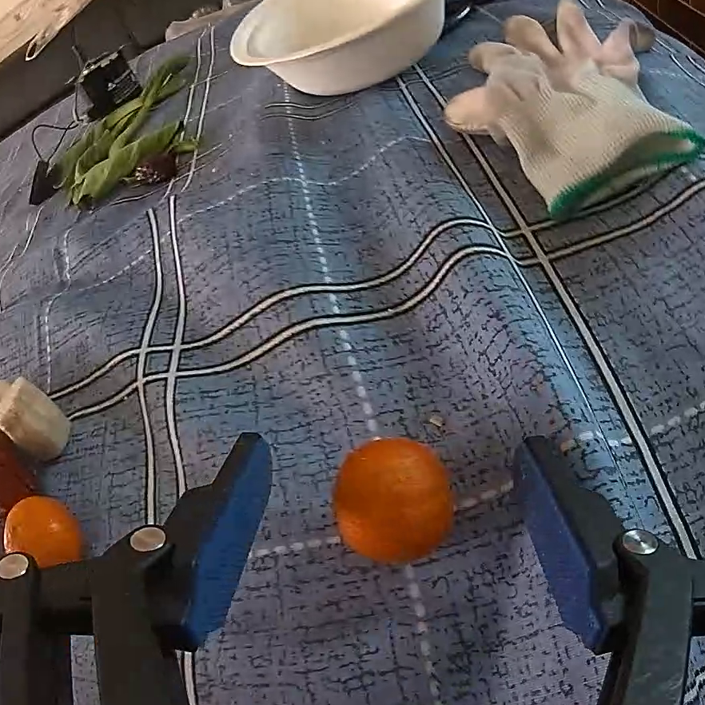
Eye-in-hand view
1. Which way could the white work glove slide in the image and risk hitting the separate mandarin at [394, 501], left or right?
left
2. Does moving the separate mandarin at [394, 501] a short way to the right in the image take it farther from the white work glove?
no
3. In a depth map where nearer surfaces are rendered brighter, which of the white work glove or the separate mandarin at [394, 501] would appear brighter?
the separate mandarin
